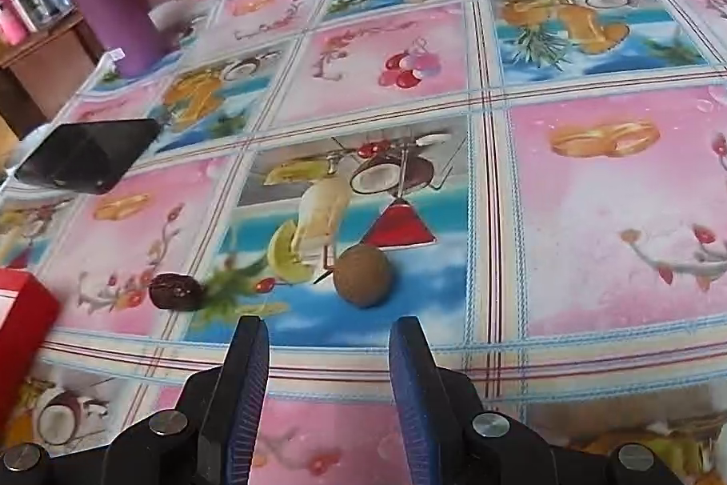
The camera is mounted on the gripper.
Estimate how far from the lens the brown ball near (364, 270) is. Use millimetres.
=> 176 mm
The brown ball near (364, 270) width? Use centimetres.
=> 2.2 cm
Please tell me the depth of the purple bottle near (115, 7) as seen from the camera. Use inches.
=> 18.0 in
